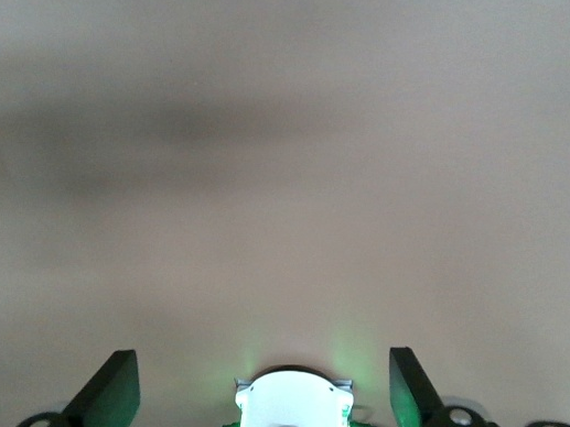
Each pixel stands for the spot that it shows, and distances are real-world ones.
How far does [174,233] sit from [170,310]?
147mm

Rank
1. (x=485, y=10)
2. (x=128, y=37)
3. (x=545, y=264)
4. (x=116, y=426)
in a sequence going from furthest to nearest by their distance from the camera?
(x=545, y=264), (x=128, y=37), (x=485, y=10), (x=116, y=426)

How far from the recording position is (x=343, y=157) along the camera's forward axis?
44.4cm

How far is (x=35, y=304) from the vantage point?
63.1 centimetres

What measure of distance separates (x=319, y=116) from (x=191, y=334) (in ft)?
1.300

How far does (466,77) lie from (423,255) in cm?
22.0

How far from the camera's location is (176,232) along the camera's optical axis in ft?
1.722

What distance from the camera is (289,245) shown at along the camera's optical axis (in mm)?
524

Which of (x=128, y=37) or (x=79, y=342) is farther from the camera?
(x=79, y=342)

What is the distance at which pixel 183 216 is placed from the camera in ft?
1.668

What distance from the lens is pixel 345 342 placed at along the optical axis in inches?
24.68

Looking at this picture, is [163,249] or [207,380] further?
[207,380]

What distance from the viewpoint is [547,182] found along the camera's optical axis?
0.440 meters

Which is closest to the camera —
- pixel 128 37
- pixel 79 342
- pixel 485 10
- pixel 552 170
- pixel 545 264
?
pixel 485 10

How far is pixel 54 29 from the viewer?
389 mm

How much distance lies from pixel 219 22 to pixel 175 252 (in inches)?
11.43

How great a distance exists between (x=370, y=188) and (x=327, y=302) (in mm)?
188

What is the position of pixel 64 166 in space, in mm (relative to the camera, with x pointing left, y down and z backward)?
(248, -53, -480)

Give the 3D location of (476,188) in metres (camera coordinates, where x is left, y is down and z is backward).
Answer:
(-0.206, -0.027, -0.452)

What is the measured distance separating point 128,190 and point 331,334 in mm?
341

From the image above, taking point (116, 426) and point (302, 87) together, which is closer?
point (116, 426)

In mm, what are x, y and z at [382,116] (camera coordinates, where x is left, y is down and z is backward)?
(-95, -95, -412)

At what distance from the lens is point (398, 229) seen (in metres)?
0.494
